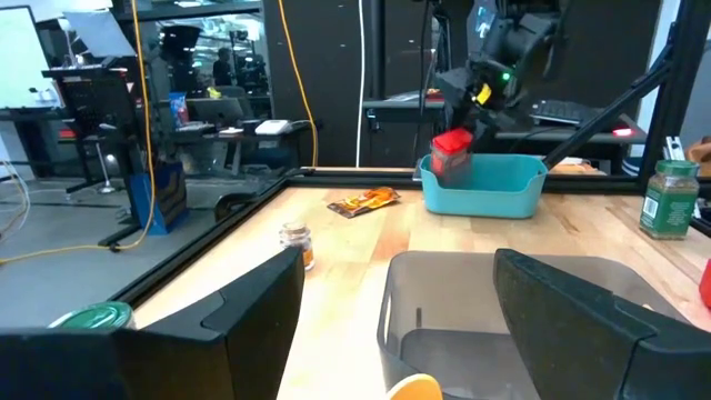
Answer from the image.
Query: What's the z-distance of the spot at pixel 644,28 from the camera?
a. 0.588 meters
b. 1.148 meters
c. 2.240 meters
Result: c. 2.240 meters
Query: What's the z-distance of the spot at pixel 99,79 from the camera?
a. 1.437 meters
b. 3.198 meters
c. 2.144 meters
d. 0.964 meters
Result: c. 2.144 meters
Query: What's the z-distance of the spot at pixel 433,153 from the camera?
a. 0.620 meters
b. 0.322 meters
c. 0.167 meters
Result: a. 0.620 meters
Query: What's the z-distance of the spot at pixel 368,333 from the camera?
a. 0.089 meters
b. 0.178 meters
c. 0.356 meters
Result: c. 0.356 meters
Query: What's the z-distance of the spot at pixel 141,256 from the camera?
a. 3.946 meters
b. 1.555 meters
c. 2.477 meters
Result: c. 2.477 meters
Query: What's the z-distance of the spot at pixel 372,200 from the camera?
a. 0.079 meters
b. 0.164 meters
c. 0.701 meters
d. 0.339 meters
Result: c. 0.701 meters
